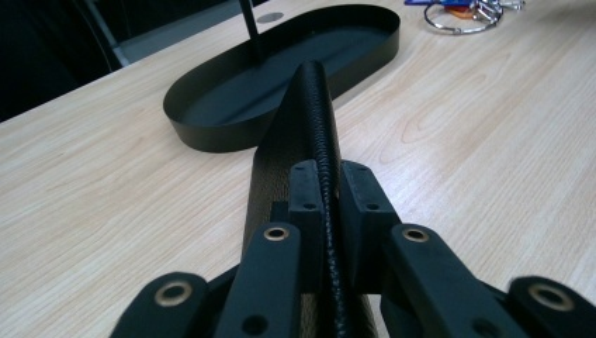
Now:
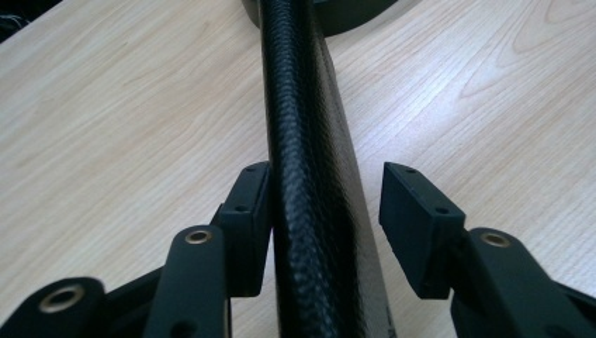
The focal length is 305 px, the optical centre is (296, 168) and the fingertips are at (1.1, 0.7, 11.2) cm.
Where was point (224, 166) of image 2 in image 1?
[125, 267]
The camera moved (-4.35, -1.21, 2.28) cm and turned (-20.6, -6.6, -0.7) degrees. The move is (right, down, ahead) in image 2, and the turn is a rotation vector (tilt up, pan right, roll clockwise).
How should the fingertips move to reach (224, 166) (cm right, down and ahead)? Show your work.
Match in image 1: (125, 267)
Lens distortion: small
Corrected for the turn = (125, 267) rotated by (20.6, 6.6, 0.7) degrees = (175, 150)
Shift in x = 175 − 224 = -49 px
Pixels from centre = 175 − 296 = -121 px
Depth = (focal length × move right − pixels from centre × move ahead) / shift = (305 × (-4.35) − (-121) × 2.28) / (-49) = (-1326.75 − (-275.88)) / (-49) = -1050.87 / (-49) = 21.4 cm
Right of the camera = (x − centre x) × depth / focal length = (224 − 296) × 21.4 / 305 = -5.1 cm
Down from the camera = (y − centre y) × depth / focal length = (166 − 168) × 21.4 / 305 = -0.1 cm
Offset = (right, down, depth) − fingertips = (-5.1, -0.1, 21.4) − (1.1, 0.7, 11.2) = (-6.2, -0.8, 10.2) cm
If I closed now, would that point be between the fingertips? no
